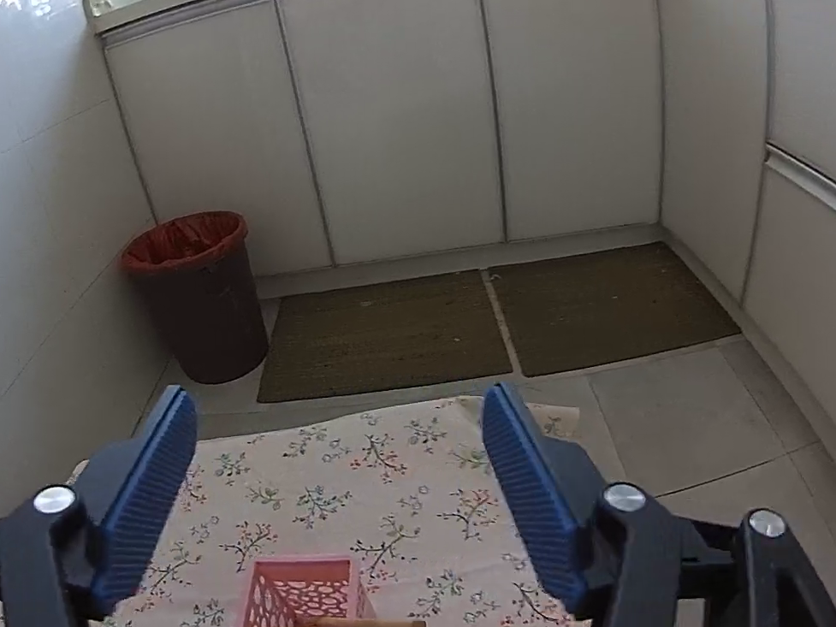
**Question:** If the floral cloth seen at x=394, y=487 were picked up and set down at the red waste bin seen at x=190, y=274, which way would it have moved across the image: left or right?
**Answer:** left

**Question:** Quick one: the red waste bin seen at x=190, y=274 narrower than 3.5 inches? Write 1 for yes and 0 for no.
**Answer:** 0

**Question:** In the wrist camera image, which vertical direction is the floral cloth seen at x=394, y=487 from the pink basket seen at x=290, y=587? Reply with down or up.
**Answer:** up

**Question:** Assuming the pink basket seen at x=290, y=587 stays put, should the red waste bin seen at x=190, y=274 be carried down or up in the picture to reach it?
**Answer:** down

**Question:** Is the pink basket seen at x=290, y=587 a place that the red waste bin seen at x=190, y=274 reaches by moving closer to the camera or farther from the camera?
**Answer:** closer

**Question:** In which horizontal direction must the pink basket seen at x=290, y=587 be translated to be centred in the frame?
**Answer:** right

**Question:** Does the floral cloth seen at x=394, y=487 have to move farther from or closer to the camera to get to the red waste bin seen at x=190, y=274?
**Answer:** farther

